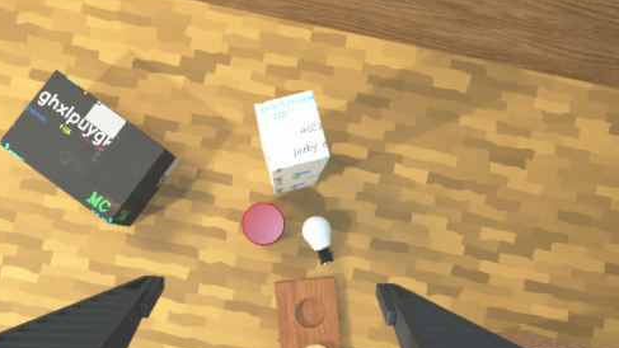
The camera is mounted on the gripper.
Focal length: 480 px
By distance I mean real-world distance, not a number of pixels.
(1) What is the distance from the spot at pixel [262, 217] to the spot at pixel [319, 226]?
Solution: 6 centimetres
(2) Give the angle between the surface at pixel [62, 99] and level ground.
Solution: 0 degrees
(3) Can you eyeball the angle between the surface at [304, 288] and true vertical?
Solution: 90 degrees
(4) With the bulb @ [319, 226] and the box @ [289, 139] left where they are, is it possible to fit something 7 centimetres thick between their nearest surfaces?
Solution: No
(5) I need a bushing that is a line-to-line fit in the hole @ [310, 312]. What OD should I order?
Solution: 3 centimetres
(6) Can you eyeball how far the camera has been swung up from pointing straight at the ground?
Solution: 9 degrees
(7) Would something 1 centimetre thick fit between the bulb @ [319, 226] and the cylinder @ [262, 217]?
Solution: Yes
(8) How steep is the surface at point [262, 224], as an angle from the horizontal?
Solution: 0 degrees
